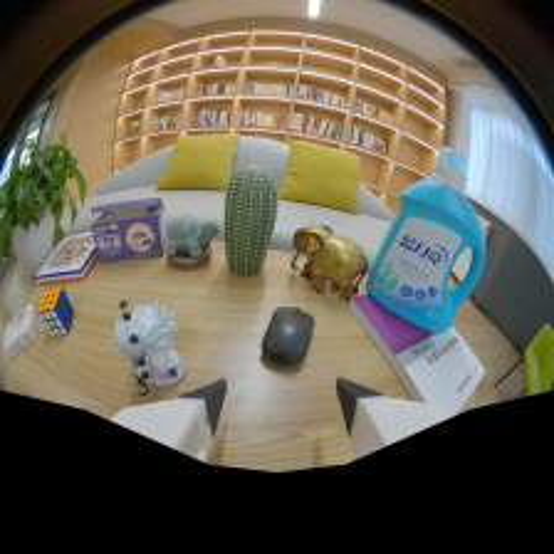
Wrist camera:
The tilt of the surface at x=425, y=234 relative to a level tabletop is 88 deg.
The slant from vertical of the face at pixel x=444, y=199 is 29 deg.
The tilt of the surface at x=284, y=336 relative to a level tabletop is 8 deg.
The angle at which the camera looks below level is 36 deg.
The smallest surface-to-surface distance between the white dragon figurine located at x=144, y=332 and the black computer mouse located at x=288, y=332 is 9 cm.
